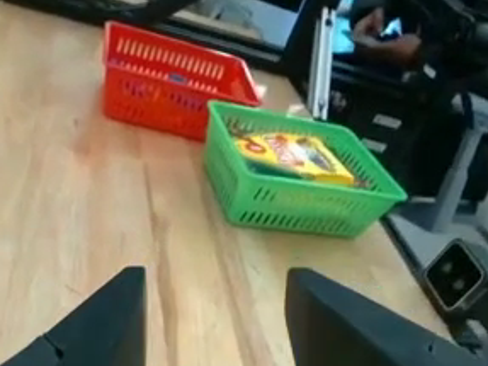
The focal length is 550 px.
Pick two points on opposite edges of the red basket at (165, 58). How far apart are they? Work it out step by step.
Physical span ≈ 14.7 cm
Opposite edges: (106, 68), (257, 106)
Apparent span = √((257 - 106)² + (106 - 68)²) = 156 px
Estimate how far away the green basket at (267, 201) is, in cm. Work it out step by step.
Physical span ≈ 17.0 cm
Opposite edges: (204, 158), (405, 199)
Apparent span = √((405 - 204)² + (199 - 158)²) = 205 px
Depth = focal length × physical span / apparent span = 550 × 17.0 / 205 = 45.6 cm
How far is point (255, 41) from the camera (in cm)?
80.1
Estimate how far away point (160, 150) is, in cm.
50.1
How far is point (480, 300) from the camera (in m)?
0.402
